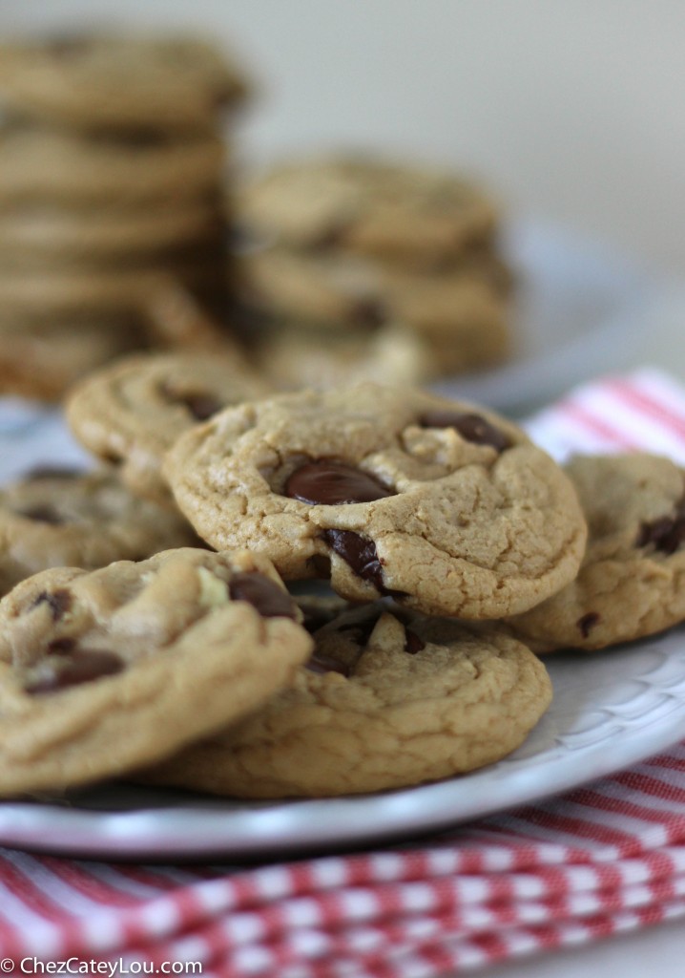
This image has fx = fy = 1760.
**Length of the straight line joining the round cookie @ (384, 498) and the melted chocolate chunk @ (333, 484)? Use a full sentence.**
The estimated distance from the melted chocolate chunk @ (333, 484) to the round cookie @ (384, 498) is 0.9 cm.

**what is distance between point (565, 828) and point (571, 817)
Use a full sentence.**
Measured point to point, point (565, 828) and point (571, 817) are 0.3 cm apart.

**Let me know the depth of the round cookie @ (384, 498). Use a full sentence.**
From the lens, the round cookie @ (384, 498) is about 30.4 cm away.

